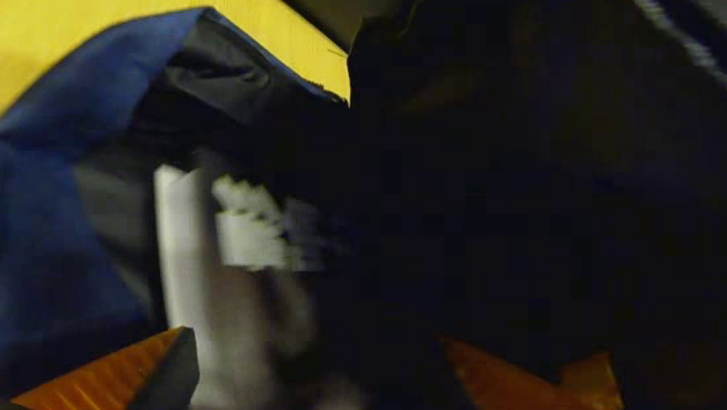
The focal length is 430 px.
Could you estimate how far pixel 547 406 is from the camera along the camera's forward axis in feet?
0.291

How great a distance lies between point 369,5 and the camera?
0.429 metres

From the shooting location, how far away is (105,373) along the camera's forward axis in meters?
0.093

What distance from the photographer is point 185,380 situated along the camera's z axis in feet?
0.396

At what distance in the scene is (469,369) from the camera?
4.58 inches

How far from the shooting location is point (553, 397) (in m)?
0.094

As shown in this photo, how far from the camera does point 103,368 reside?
95 mm

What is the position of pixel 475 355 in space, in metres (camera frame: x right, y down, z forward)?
(0.037, 0.055, 0.126)

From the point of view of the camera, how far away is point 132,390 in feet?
0.291

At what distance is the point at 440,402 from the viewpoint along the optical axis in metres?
0.115
